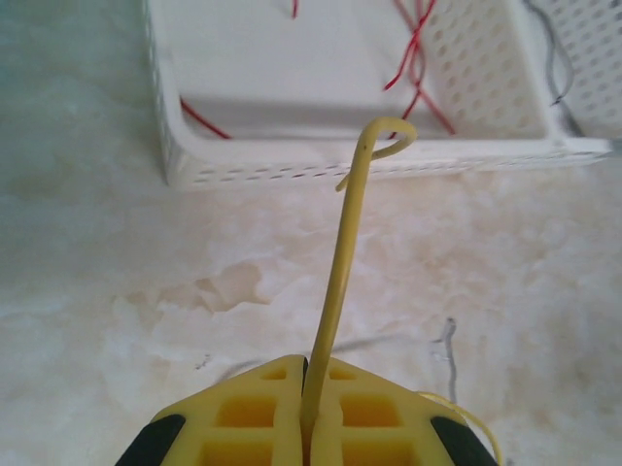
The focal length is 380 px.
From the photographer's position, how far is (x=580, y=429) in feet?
1.073

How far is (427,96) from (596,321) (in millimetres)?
277

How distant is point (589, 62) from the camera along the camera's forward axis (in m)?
0.410

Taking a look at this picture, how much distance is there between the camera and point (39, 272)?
0.185 metres

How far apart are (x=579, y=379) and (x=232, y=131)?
1.205 feet

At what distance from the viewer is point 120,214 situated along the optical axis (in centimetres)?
20.6

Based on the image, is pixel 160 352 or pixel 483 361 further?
pixel 483 361

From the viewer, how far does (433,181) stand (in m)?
0.316

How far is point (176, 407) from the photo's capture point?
0.067 m

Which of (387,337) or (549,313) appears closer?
(387,337)

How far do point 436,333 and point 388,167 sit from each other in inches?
5.10

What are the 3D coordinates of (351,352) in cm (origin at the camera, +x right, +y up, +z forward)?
(3.0, -7.6, 24.8)

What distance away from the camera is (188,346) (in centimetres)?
20.7

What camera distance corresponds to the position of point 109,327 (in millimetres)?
192

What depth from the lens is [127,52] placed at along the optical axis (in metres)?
0.227

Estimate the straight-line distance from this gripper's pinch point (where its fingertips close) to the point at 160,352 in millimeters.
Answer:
134

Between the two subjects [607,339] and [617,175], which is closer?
[607,339]

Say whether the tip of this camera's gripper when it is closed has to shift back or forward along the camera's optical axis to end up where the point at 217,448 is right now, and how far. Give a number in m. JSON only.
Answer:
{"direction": "back", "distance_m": 0.034}

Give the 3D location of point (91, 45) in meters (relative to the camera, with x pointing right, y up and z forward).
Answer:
(-0.123, 0.111, 0.219)

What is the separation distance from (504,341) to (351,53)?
264 mm

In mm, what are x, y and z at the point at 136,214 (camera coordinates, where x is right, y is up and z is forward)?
(-92, 12, 210)

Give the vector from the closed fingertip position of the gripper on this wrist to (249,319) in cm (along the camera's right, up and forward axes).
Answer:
(-3.3, -1.5, 13.0)

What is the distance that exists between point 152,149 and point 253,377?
181 millimetres

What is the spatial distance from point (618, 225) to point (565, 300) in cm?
15.1

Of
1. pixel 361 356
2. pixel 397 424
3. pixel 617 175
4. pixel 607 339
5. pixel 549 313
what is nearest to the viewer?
pixel 397 424

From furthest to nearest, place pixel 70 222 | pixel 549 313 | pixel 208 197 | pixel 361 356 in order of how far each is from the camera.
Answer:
pixel 549 313 > pixel 361 356 > pixel 208 197 > pixel 70 222

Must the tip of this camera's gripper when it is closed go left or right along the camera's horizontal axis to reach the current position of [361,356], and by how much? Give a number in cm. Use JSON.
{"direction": "right", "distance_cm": 3.6}
